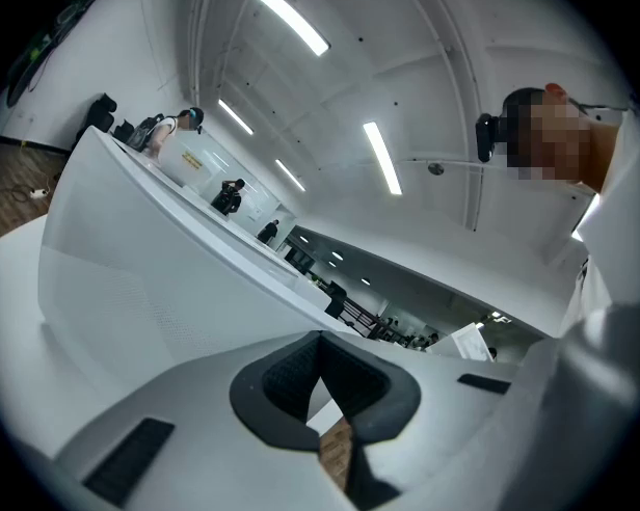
Q: Determine whether the spot at (357,234) is located at a distance greater than 2.7m from the camera. Format: JSON
A: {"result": true}
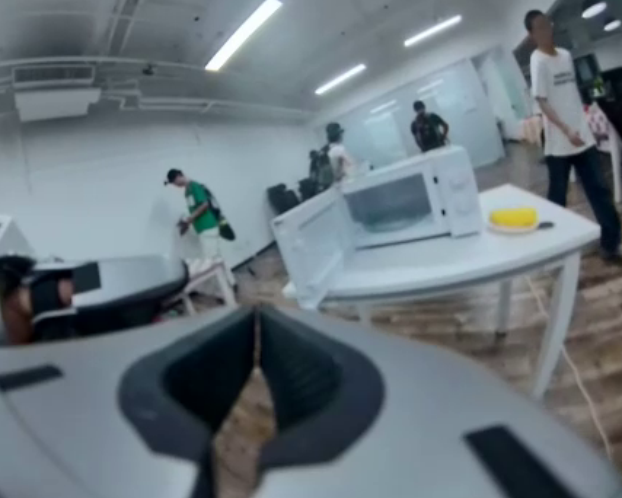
Q: Determine whether the spot at (402,152) is located at a distance greater than 3m from the camera. Format: JSON
A: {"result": true}
